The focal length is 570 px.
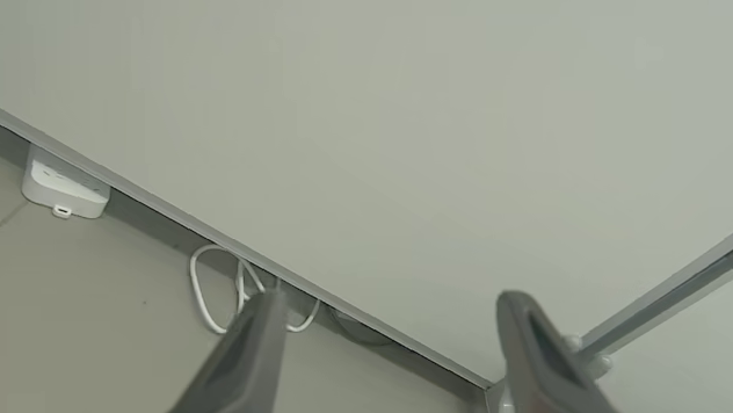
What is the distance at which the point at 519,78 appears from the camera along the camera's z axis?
2.055 ft

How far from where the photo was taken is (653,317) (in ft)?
2.679

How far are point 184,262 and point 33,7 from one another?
346 millimetres

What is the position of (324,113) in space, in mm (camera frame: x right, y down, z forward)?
(-46, -105, 664)

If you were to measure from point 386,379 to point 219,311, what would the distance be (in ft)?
0.947

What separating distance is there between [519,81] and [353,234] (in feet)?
0.932

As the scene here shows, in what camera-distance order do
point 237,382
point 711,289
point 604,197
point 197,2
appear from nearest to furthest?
point 237,382, point 197,2, point 604,197, point 711,289

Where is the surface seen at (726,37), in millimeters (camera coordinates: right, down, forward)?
(380, -179, 586)

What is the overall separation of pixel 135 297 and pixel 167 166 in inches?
6.54

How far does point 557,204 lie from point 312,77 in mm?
338

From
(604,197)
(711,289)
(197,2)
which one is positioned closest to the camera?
(197,2)

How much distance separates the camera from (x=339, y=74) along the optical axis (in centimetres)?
63.9

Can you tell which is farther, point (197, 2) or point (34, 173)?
point (34, 173)

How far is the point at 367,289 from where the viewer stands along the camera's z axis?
81.1 cm

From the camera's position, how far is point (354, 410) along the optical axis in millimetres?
796

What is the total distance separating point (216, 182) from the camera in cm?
72.3

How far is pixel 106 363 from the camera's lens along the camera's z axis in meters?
0.627

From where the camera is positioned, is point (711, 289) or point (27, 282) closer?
point (27, 282)

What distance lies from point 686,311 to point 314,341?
55.9 cm

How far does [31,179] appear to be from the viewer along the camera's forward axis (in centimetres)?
71.7

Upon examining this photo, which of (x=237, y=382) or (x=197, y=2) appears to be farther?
(x=197, y=2)

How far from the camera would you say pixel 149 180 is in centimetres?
72.7

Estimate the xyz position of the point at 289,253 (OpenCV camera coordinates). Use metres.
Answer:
(-0.102, 0.064, 0.781)
